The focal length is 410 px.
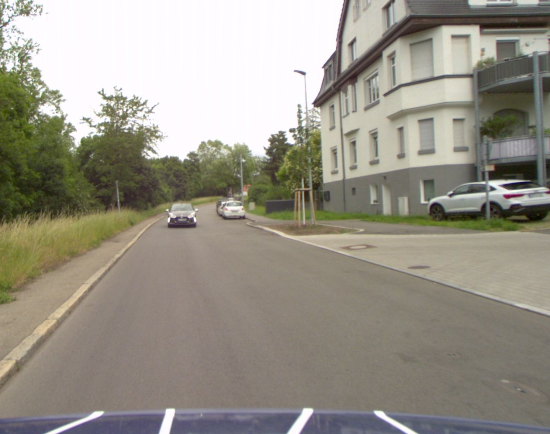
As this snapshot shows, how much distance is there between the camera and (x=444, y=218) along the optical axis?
19.4 metres

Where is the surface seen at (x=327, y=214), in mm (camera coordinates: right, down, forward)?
(3169, -173, 30312)

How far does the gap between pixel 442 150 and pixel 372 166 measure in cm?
527

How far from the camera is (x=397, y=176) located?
23294 millimetres

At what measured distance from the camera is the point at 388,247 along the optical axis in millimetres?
12997

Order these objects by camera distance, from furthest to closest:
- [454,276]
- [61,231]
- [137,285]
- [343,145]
[343,145] > [61,231] > [454,276] > [137,285]

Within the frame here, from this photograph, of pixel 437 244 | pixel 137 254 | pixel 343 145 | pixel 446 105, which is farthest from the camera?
pixel 343 145

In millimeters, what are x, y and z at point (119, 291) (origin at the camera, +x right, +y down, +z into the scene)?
(-2965, 1424, 7229)

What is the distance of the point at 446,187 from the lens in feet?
69.8

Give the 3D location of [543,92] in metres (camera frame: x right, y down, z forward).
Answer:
(10.16, -5.02, 19.45)

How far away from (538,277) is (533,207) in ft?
28.1

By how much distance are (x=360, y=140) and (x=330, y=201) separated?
23.8ft

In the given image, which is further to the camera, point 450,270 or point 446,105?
point 446,105

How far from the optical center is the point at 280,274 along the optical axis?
9389 mm

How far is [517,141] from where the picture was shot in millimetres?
19971

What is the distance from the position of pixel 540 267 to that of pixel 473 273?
4.40 feet

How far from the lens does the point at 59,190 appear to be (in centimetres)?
2649

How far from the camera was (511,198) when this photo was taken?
1645 centimetres

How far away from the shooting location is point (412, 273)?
943 centimetres

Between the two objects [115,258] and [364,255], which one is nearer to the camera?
[115,258]

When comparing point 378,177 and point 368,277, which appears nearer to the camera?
point 368,277

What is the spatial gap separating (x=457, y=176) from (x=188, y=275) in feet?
52.6

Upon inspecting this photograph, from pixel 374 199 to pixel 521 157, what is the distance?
784 cm
